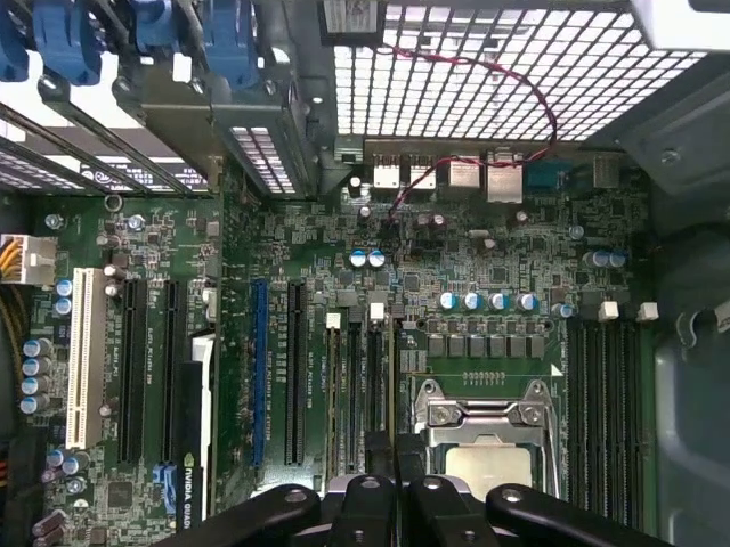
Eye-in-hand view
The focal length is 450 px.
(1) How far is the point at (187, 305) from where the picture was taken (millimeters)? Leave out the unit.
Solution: 229
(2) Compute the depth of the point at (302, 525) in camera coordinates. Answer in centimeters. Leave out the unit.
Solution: 10.3
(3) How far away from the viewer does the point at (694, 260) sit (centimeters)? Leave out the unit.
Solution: 21.1
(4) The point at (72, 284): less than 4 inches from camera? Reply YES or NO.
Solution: NO
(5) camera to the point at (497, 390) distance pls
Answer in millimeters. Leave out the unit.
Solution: 231
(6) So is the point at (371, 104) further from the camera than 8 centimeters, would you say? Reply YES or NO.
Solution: YES
